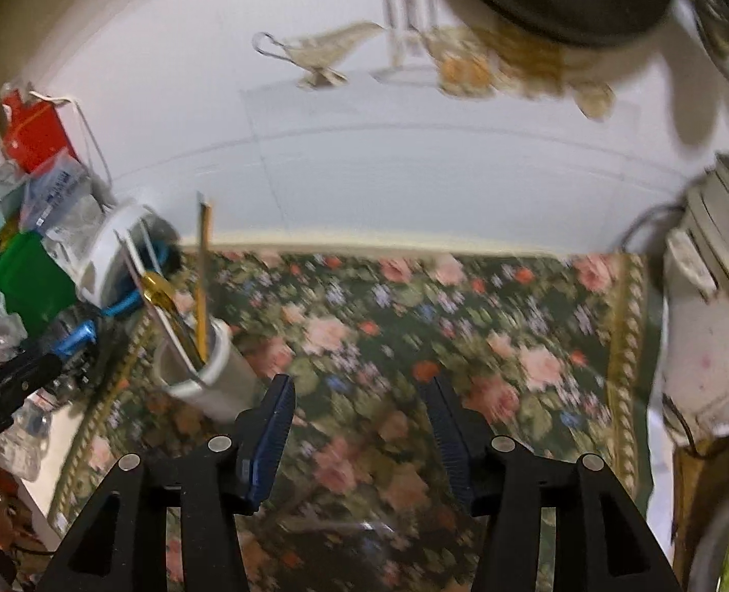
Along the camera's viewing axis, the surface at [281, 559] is 21.3 cm out.
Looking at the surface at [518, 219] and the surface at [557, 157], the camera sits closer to the surface at [557, 157].
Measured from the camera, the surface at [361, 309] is 39.8 cm away.
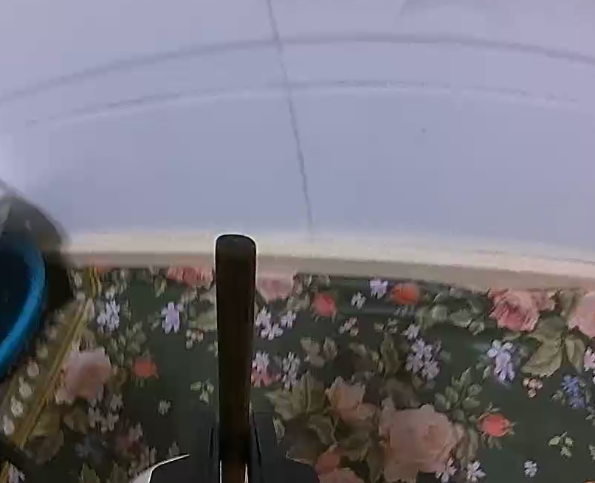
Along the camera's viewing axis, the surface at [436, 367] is 30.2 cm out.
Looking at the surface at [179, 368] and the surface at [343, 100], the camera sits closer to the surface at [343, 100].
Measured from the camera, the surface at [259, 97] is 26.8 cm away.
